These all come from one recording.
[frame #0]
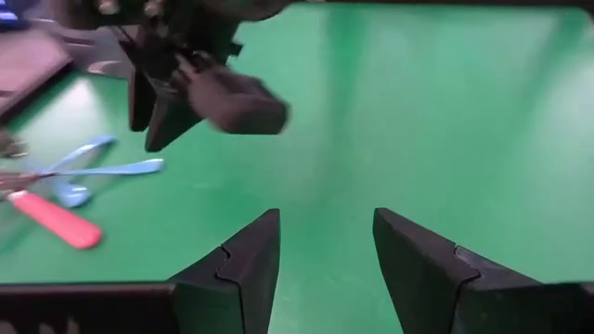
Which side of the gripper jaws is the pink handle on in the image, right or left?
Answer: left
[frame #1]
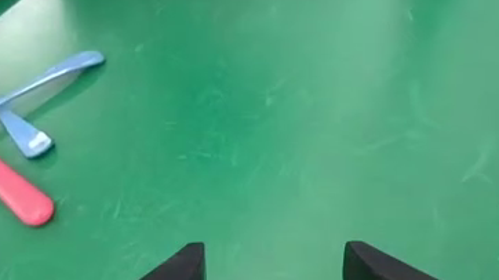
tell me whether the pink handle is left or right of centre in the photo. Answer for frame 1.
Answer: left
